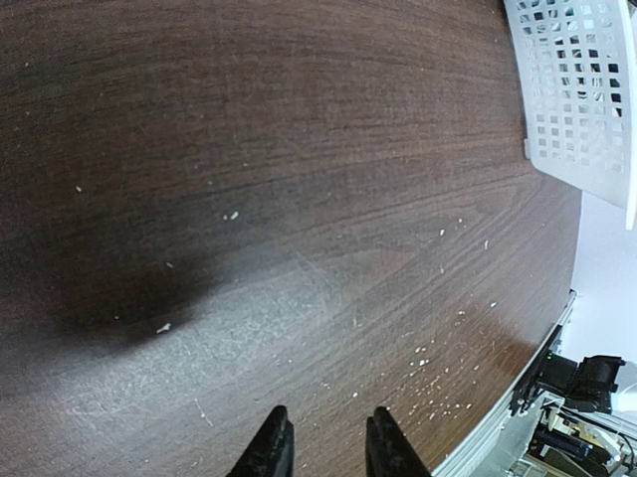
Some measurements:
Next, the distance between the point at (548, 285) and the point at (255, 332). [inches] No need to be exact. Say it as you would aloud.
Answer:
seventeen inches
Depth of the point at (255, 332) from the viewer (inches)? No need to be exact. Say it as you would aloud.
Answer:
five inches
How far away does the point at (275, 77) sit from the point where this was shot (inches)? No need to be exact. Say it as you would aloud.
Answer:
four inches
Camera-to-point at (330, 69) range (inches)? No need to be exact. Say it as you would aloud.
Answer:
five inches
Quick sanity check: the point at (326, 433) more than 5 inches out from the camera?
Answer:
yes
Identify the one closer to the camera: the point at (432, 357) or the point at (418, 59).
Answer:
the point at (418, 59)
